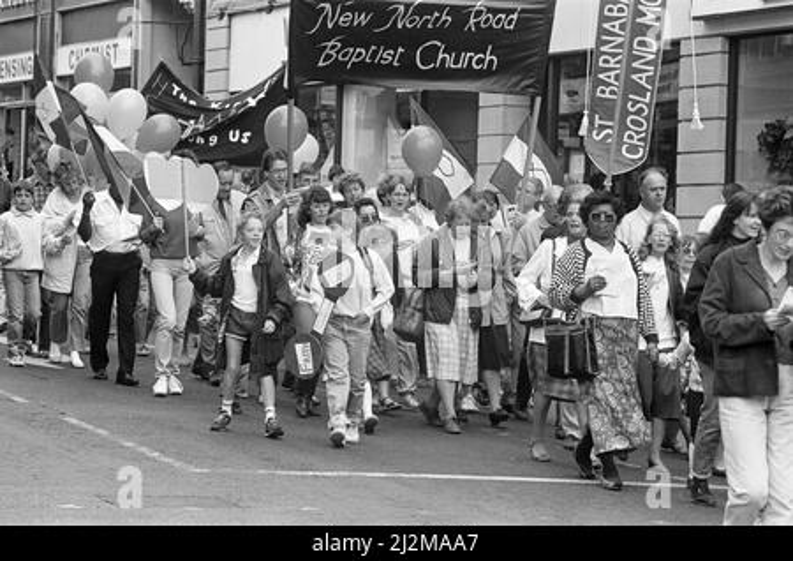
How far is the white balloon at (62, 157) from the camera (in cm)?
1548.8
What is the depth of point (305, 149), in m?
18.42
